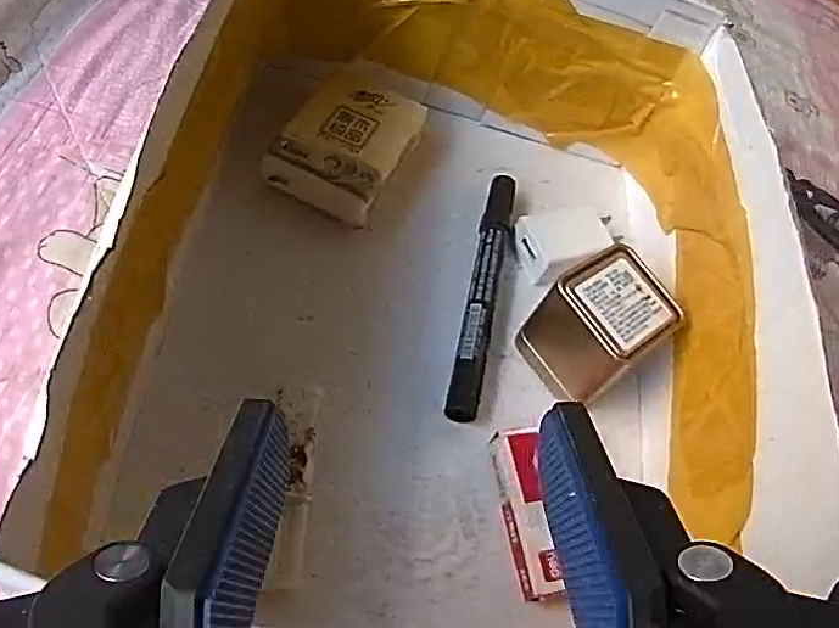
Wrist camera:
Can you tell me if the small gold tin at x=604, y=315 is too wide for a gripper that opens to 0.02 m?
yep
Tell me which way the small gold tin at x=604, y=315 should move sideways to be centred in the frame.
left
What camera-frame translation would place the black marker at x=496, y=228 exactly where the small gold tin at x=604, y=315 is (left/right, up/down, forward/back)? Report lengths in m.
0.038 m to the right, then 0.036 m down, then 0.063 m back
